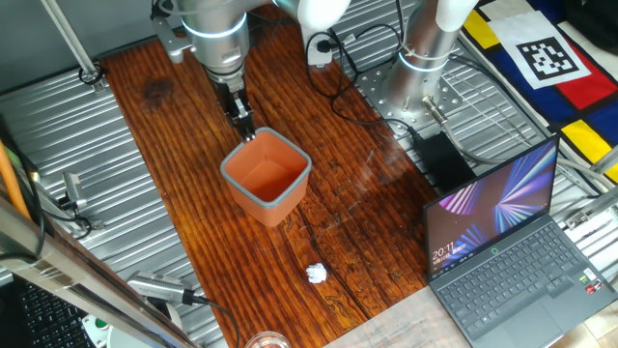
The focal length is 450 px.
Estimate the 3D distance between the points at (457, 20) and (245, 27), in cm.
48.4
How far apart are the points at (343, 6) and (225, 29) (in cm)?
18.0
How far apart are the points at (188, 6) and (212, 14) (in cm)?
3.5
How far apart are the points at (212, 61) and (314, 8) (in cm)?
20.6
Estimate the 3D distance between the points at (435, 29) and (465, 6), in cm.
7.8
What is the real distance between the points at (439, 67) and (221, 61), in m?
0.586
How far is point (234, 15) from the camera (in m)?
0.663
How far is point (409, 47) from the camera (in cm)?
104.7
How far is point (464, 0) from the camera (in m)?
0.893
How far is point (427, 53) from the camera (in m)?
1.031
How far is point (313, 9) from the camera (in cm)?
61.4
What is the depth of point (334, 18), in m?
0.657
